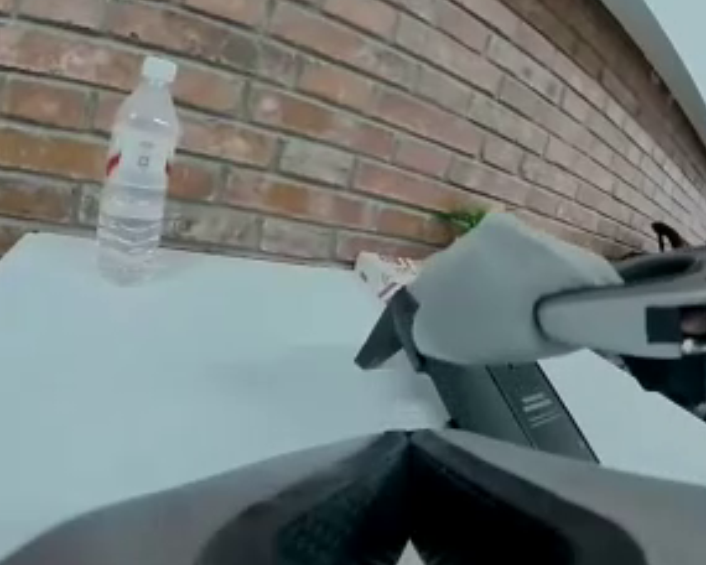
Comparing the spot at (605, 407) with the spot at (409, 251), the nearer to the camera is the spot at (605, 407).
The z-distance from the camera to the spot at (400, 315) is 30.1 centimeters.
The distance of the spot at (216, 55) from the spot at (73, 167) is about 22.9 centimeters.
Comparing the spot at (216, 55) and the spot at (590, 427), the more distant object is the spot at (216, 55).
